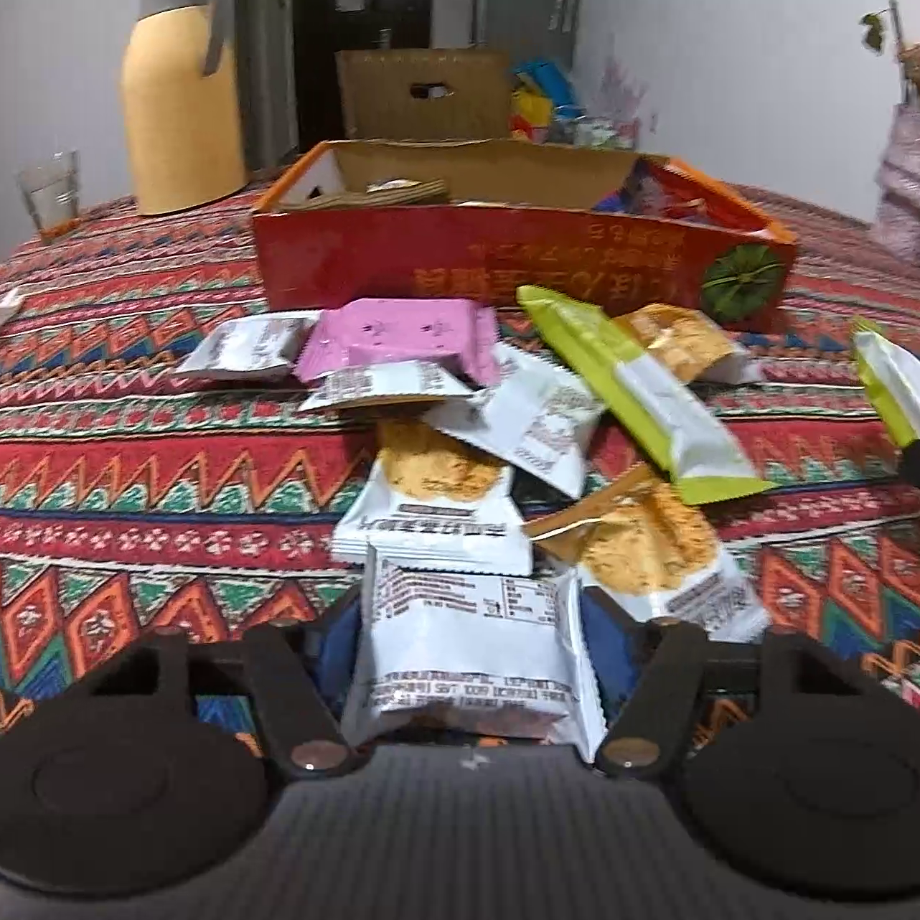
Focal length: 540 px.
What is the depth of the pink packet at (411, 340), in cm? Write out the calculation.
Real span ≈ 9.1 cm
Endpoints: (308, 339), (495, 342)
Span in the image = √((495 − 308)² + (342 − 339)²) = 187 px
Distance from the camera = focal length × real span / span in the image = 540 × 9.1 / 187 = 26.3 cm
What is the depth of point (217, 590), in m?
0.164
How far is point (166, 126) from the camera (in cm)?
41.5
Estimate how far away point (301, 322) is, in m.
0.263
